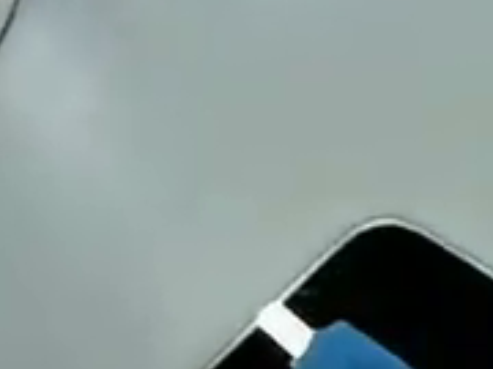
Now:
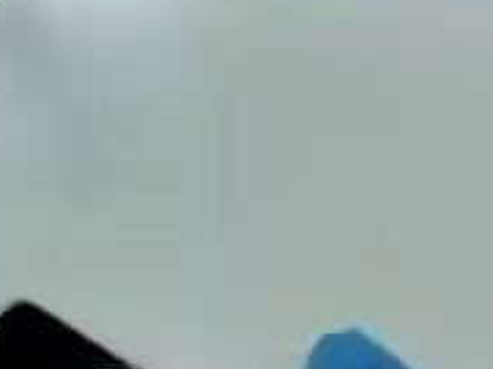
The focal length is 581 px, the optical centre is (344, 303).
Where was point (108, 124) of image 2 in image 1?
[449, 30]
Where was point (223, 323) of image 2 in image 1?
out of view
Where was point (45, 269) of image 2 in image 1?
[407, 187]
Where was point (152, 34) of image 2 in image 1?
out of view
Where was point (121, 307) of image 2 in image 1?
out of view
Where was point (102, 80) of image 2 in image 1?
out of view
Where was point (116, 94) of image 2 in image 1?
out of view
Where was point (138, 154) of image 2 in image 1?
out of view
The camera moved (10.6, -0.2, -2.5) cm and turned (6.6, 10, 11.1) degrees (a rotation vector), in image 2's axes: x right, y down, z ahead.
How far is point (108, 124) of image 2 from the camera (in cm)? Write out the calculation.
Match in image 1: (449, 30)
Lens distortion: too large to triangulate
Estimated depth ≈ 27.4 cm
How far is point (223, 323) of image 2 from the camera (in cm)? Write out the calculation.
Match in image 1: out of view, so can't triangulate
Estimated depth ≈ 18.2 cm
